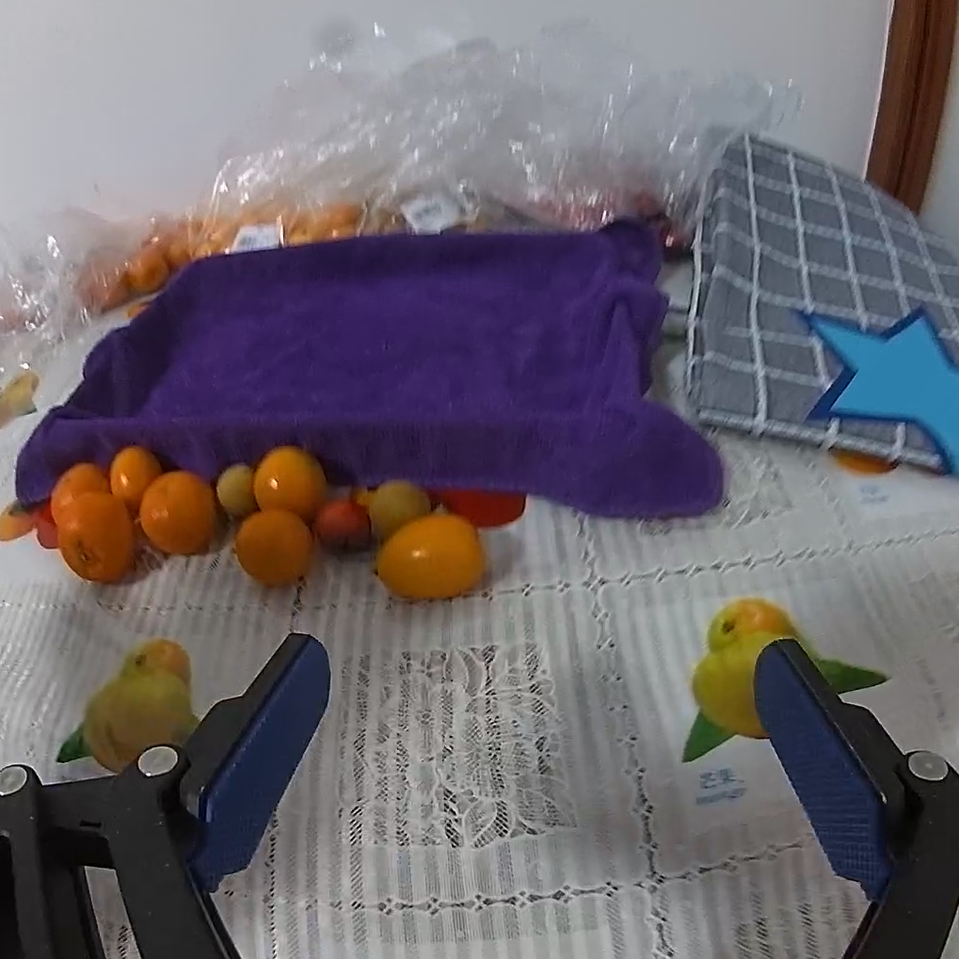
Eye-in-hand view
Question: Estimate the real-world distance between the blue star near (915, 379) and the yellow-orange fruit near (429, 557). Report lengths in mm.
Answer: 294 millimeters.

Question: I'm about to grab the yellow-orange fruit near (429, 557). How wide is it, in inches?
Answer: 1.7 inches.

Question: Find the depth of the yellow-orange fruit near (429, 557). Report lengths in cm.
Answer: 21.2 centimeters.

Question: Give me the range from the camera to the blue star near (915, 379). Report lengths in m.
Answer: 0.294 meters.

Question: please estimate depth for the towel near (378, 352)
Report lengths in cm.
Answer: 33.5 centimeters.

